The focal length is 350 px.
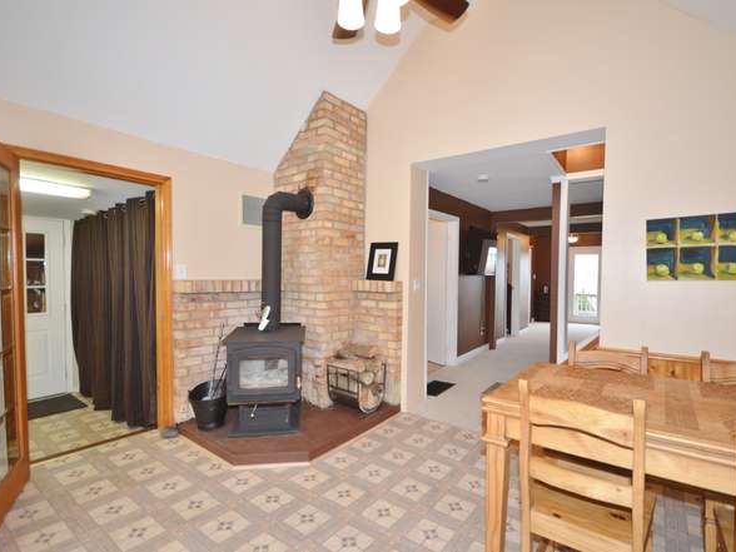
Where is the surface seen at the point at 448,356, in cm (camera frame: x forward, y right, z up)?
(501, 117, -115)

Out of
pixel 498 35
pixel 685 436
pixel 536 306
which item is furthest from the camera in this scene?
pixel 536 306

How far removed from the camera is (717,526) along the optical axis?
1289 mm

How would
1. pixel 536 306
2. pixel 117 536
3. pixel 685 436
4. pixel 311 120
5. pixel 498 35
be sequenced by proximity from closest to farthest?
pixel 685 436 → pixel 117 536 → pixel 498 35 → pixel 311 120 → pixel 536 306

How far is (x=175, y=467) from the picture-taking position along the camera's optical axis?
2.41 meters

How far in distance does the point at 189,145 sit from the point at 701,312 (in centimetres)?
384

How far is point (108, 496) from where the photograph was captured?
6.96 ft

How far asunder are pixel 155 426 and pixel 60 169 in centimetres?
215

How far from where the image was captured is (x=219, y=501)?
206cm

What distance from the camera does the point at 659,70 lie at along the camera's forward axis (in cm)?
214

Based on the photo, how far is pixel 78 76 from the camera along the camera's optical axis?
89.2 inches

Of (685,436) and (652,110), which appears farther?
(652,110)

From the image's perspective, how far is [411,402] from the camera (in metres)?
3.30

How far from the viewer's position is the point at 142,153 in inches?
108

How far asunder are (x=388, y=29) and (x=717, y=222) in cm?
221

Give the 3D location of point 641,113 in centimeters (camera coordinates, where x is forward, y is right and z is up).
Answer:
(221, 178, 106)

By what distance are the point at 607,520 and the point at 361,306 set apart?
2470mm

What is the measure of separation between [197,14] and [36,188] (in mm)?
2158

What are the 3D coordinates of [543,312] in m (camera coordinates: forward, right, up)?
(9.21, 4.73, -0.97)

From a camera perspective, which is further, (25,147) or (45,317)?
(45,317)

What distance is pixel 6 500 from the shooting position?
6.51 ft

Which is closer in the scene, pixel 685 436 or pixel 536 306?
pixel 685 436

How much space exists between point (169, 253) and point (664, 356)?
3.60 m
